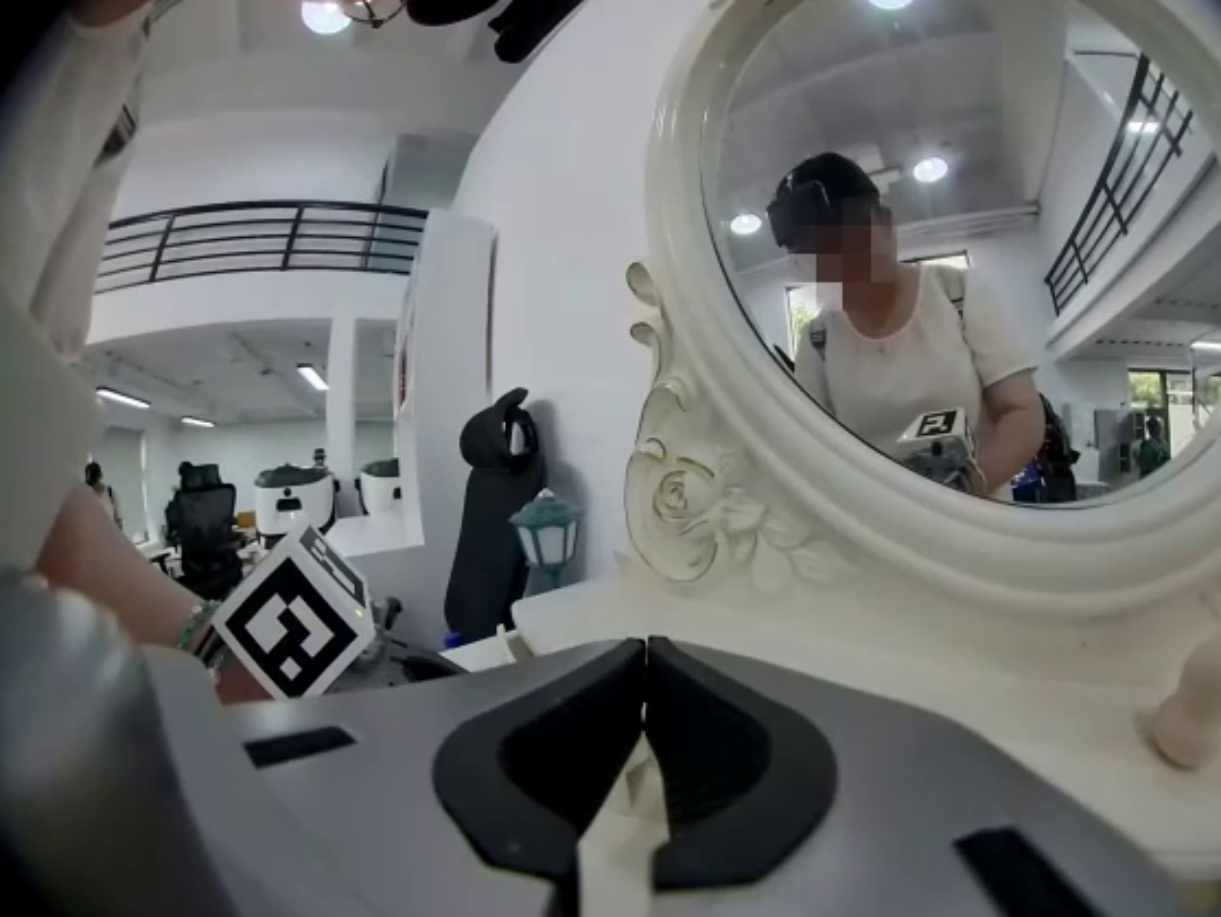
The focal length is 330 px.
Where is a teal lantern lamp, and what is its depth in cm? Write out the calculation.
Pixel: (548, 524)
Edge pixels: (513, 516), (574, 551)
Size in the image = √((574 - 513)² + (551 - 516)²) = 70 px
True size ≈ 7.6 cm
Distance from the camera = focal length × true size / size in the image = 330 × 7.6 / 70 = 35.8 cm
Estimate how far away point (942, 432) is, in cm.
16.1
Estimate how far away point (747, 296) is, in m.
0.242
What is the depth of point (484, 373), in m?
1.016
